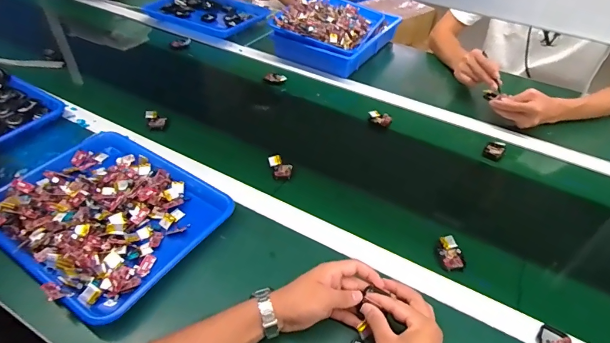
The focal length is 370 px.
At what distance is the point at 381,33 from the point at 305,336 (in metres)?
0.804

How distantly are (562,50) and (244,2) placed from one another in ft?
2.982

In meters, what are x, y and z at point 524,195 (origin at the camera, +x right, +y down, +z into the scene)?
(0.703, 0.077, 1.165)

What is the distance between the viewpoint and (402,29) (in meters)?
2.441

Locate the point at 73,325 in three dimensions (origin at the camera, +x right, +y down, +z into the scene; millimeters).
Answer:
(-309, 206, 514)

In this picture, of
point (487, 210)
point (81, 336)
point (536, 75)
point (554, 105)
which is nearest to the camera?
point (81, 336)

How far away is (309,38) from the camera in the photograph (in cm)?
90.0

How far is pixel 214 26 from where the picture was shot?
1.075 meters

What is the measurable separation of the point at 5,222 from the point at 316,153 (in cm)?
54.8

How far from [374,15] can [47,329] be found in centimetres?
105.3

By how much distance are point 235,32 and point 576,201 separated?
109.3cm

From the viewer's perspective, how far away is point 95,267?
51.8cm

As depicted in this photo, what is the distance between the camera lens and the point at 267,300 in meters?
0.441

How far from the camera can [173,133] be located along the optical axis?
1089mm

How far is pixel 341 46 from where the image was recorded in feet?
2.956

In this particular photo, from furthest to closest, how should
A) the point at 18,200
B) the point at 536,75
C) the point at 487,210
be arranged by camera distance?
the point at 487,210 → the point at 536,75 → the point at 18,200

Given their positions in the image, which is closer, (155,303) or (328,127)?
(155,303)

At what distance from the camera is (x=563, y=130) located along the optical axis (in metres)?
0.782

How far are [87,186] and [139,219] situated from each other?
4.35 inches

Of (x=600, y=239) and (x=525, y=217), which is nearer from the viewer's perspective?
(x=600, y=239)

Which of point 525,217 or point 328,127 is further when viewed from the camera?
point 525,217

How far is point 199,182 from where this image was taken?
2.119 feet

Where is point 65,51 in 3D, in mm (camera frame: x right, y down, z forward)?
(-875, -439, 1409)
